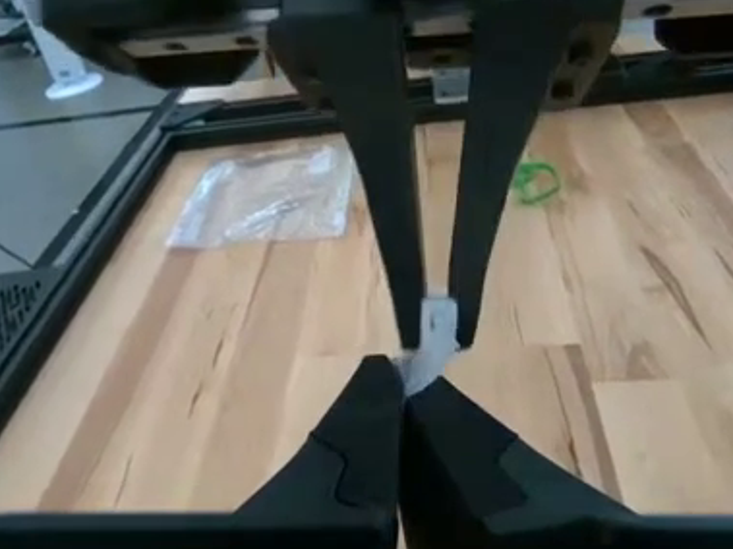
How far does the camera sit from the spot at (246, 138)? No need to be exact.
660 mm
How far does the camera sit from the spot at (188, 194)? No need to be exact.
595 mm
How far does the camera sit from the spot at (87, 430)? No need to be exact.
376 mm
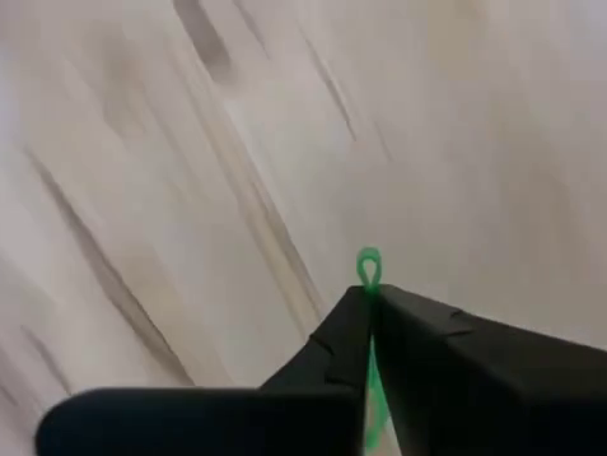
How far does the camera sit from the spot at (167, 198)? No need to be exact.
147 mm
How far does the camera sit from the spot at (589, 96)? No need to be exact.
124 mm
How far does the camera sit from the spot at (518, 31)? No need to be exact.
125 mm
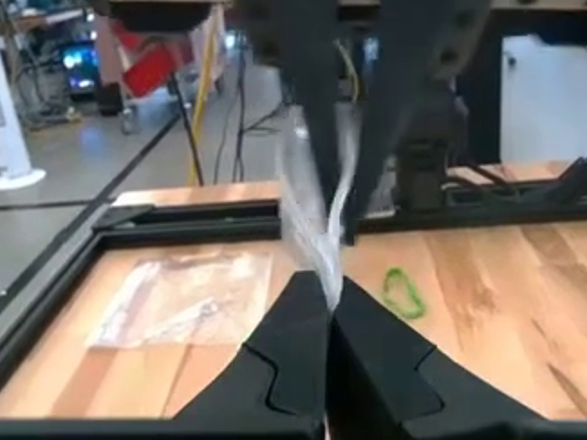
How far does the camera sit from the spot at (540, 80)? No need to be exact.
3839 mm
How far does the camera sit from the spot at (512, 22)? No need to be exact.
201 mm
How far does the camera sit from the spot at (22, 273)? No need to be exact.
2244 mm
